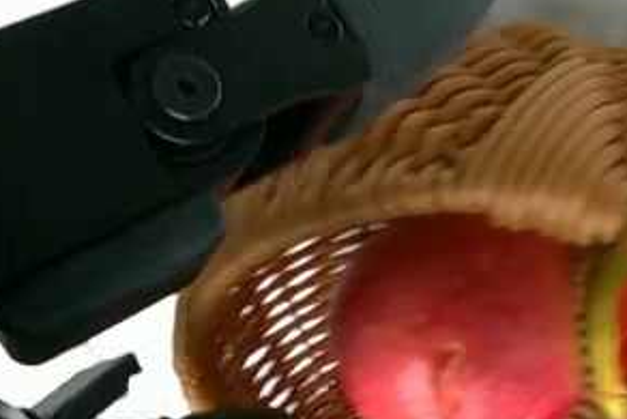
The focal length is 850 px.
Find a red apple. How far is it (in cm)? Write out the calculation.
Pixel: (456, 310)
Endpoints: (333, 341), (576, 341)
Span in pixels = 576 - 333 = 243 px
Physical span: about 5.8 cm
Distance from the camera = focal length * physical span / span in pixels = 850 * 5.8 / 243 = 20.3 cm
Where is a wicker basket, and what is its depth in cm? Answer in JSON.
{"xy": [546, 132], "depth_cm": 14.5}
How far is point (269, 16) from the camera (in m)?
0.088
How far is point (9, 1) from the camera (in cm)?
24.1
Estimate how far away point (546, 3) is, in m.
0.210
